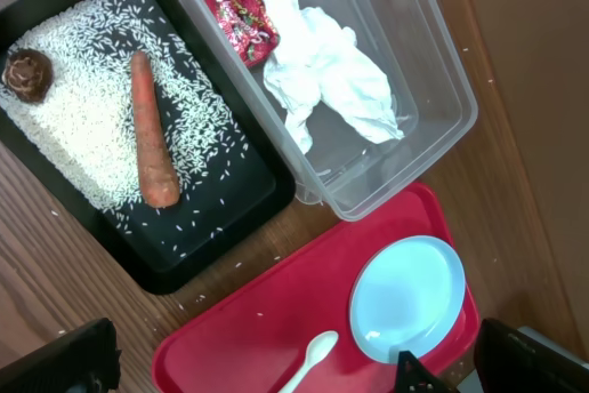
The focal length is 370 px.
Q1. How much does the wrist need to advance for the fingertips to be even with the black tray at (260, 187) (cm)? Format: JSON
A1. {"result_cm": 31.1}

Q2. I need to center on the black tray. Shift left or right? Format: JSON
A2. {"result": "left"}

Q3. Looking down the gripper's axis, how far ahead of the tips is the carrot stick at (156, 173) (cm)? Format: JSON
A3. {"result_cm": 24.9}

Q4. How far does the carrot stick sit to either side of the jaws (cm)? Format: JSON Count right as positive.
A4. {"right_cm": -13.2}

